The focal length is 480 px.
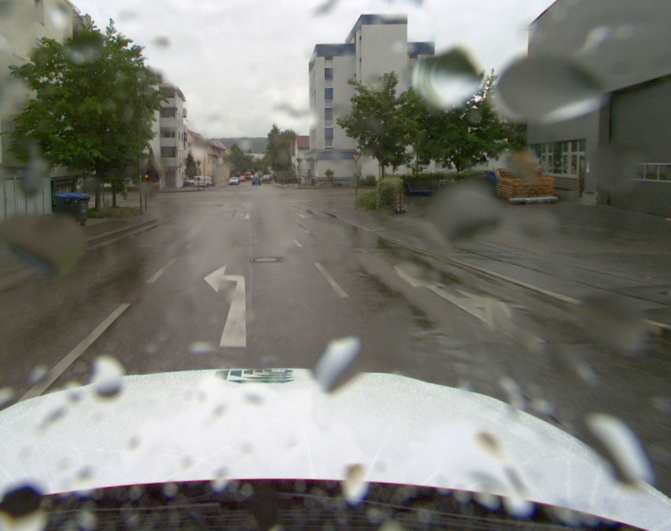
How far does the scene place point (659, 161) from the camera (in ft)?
66.5

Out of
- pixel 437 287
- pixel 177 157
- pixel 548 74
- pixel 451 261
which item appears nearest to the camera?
pixel 437 287

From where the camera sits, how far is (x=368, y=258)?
10860 mm

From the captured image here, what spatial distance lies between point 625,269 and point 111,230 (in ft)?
46.5

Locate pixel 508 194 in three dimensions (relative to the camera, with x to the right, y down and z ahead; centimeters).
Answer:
(936, -411, 2901)

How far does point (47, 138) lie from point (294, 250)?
16.3 meters

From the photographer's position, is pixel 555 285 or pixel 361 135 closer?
pixel 555 285

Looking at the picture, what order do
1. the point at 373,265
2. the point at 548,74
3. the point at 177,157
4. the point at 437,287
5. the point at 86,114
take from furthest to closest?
the point at 177,157 > the point at 548,74 > the point at 86,114 > the point at 373,265 > the point at 437,287

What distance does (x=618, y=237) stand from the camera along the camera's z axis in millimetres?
14262

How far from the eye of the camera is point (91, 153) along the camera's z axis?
65.8 feet

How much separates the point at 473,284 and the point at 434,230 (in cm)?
811

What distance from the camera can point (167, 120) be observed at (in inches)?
2427

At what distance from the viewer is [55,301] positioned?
6193mm

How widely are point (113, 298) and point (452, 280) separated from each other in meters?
5.33

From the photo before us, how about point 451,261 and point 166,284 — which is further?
point 451,261

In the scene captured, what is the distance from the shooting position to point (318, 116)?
66.3 meters

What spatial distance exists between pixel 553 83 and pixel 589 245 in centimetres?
2122

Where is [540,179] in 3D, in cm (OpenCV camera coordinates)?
(1067, -473, 2794)

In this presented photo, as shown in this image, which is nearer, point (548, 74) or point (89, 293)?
point (89, 293)

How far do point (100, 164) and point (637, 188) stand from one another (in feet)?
78.5

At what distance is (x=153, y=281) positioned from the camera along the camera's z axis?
7.60m

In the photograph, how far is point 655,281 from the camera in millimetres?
8009

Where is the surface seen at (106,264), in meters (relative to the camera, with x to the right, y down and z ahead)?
(-4.59, 0.02, 9.08)
